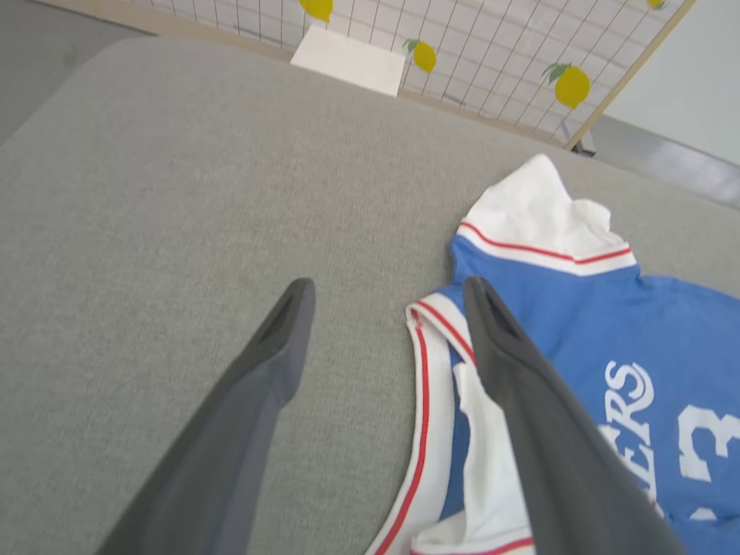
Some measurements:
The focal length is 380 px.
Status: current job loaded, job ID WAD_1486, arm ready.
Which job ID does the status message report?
WAD_1486
The garment at pixel <692, 340> is how far from the camera?
0.306 m
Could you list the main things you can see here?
Sports jersey, gripper fingers, grey surface, lemon-print panel, white card-like piece
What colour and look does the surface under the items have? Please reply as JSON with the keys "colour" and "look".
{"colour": "grey", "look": "flat and finely speckled"}
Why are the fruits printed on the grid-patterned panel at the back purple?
They aren't purple; they're yellow.
camera to point <195, 263> distance pls
0.252 m
